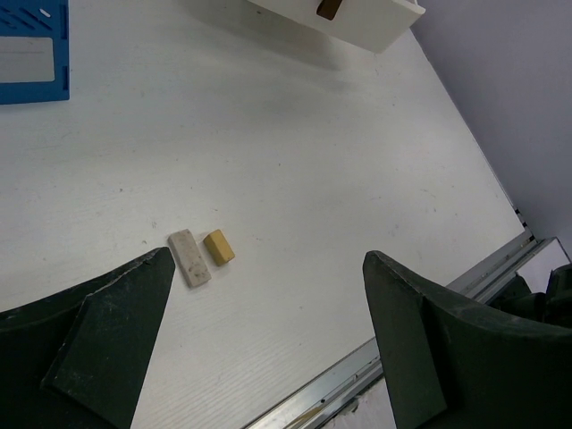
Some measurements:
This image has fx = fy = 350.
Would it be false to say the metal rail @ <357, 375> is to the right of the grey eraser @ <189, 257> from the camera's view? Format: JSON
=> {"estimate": "no"}
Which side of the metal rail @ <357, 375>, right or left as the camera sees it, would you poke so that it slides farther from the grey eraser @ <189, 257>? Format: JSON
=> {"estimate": "left"}
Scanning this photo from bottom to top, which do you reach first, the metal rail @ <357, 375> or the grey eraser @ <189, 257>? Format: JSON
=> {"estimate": "the metal rail"}
